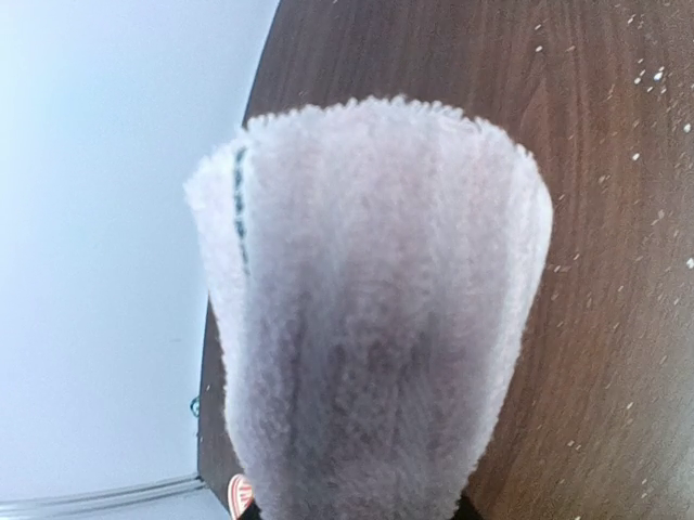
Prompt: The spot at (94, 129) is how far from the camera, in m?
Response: 0.386

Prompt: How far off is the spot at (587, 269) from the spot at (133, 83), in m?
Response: 0.568

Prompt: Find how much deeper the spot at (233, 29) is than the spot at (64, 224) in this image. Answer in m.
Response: 0.091

